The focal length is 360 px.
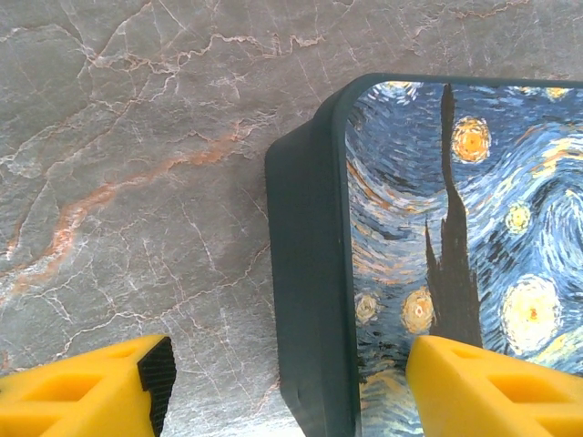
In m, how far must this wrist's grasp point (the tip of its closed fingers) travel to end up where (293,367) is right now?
0.048

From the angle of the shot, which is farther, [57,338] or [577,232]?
[57,338]

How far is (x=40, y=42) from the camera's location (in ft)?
0.418

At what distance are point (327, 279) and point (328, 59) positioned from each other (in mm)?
110

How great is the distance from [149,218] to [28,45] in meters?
0.074

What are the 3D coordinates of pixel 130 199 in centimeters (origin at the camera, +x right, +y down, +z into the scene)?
(-6.1, -0.8, 13.8)

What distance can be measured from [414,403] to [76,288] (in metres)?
0.122

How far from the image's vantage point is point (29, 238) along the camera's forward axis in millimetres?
128

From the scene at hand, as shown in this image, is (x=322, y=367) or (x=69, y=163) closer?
(x=322, y=367)

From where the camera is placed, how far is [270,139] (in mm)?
155

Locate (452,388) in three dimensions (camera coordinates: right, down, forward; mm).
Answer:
(33, 34, 72)

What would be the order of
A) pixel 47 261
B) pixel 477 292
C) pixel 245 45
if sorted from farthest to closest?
pixel 245 45 > pixel 47 261 > pixel 477 292

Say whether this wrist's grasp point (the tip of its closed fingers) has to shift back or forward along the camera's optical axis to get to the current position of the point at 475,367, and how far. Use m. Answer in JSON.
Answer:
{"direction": "back", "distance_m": 0.022}

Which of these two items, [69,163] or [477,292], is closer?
[477,292]

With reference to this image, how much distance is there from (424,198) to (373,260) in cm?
2.2

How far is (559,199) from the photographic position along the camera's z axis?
0.360 ft

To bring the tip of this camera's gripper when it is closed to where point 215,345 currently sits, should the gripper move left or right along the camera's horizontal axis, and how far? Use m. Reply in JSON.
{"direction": "left", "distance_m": 0.031}

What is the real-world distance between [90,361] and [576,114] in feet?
0.492

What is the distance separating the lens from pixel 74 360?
75 millimetres

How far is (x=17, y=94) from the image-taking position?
0.413 feet

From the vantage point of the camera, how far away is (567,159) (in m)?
0.111

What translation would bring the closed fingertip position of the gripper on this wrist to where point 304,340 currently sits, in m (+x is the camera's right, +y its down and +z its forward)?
(0.005, 0.006, 0.028)

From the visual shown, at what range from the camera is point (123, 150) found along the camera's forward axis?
13.7 centimetres

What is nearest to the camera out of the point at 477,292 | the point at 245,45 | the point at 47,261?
the point at 477,292

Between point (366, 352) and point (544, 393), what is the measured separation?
0.039 meters

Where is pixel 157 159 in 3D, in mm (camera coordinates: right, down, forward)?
(-51, -24, 141)

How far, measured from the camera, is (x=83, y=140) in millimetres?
133
